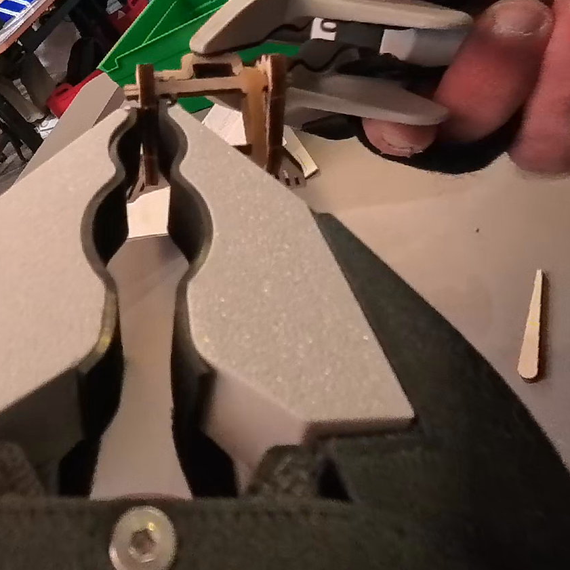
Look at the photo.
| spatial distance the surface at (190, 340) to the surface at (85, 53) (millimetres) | 3084 |
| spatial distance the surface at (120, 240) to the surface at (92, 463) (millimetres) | 270 |
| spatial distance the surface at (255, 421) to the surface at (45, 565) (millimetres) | 29 |
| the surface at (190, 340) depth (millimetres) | 75 |
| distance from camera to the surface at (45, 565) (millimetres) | 50 |
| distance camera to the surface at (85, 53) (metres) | 2.668 |
